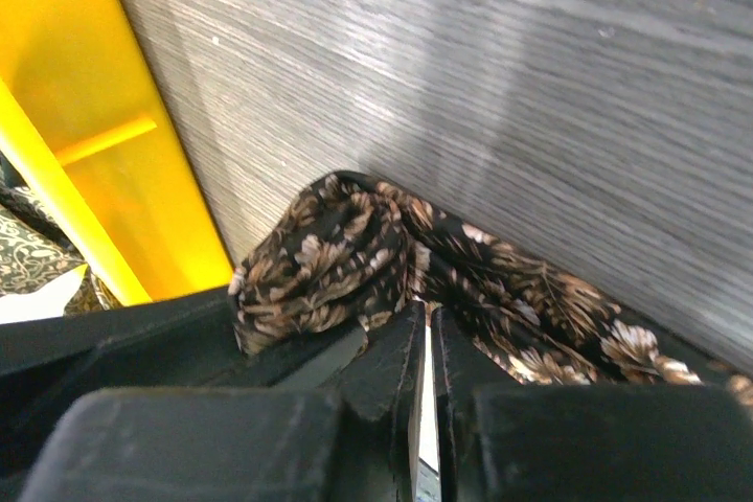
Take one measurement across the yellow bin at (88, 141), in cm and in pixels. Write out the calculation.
True size ≈ 6.0 cm
Edge pixels: (25, 179), (168, 118)
Size in the image = sqrt((168 - 25)^2 + (179 - 118)^2) = 155 px
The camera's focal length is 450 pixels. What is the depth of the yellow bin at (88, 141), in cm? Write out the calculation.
Distance from the camera = focal length * true size / size in the image = 450 * 6.0 / 155 = 17.4 cm
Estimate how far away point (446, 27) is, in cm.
9.3
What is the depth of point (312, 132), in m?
0.145
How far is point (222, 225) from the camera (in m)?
0.255
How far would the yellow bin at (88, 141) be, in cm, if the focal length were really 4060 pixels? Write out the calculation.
Distance from the camera = focal length * true size / size in the image = 4060 * 6.0 / 155 = 157.2 cm
